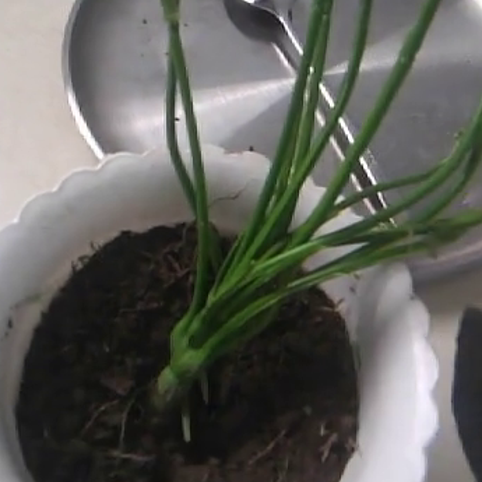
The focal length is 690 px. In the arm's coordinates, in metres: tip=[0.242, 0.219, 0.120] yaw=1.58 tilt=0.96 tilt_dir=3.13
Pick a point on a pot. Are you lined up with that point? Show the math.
Pot: pixel (133, 193)
Going straight down, the gripper lands at: (203, 466)
Gap right in the image ≈ -0.024 m
Gap up in the image ≈ 0.071 m
Image right, in the arm's axes = (cos(yaw), sin(yaw)) = (cos(1.58), sin(1.58)) = (-0.009, 1.000)
Image up, in the arm's axes = (-sin(yaw), cos(yaw)) = (-1.000, -0.009)
Move = gap right · image right + gap up · image up = -0.024 · (-0.009, 1.000) + 0.071 · (-1.000, -0.009) = (-0.071, -0.025) m
New position = tip + move = (0.242, 0.219) + (-0.071, -0.025) = (0.171, 0.194) m
Distance to move = √((-0.071)² + (-0.025)²) = 0.075 m
Lined up (within 0.02 m)? 0.075 ≥ 0.02, so no
